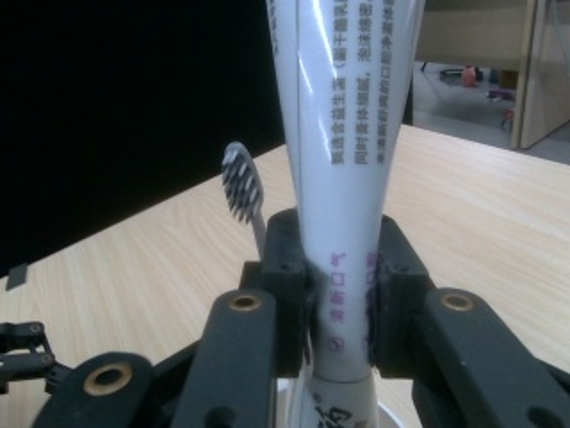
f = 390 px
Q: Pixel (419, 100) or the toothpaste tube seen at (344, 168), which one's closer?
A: the toothpaste tube seen at (344, 168)
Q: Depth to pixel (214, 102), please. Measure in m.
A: 0.614 meters
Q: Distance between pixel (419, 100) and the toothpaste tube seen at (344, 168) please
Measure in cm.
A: 278.3 centimeters
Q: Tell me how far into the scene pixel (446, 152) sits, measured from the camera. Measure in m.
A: 0.483 meters
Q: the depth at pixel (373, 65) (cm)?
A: 6.7 centimeters
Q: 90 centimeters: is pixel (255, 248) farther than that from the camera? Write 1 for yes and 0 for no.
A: 0
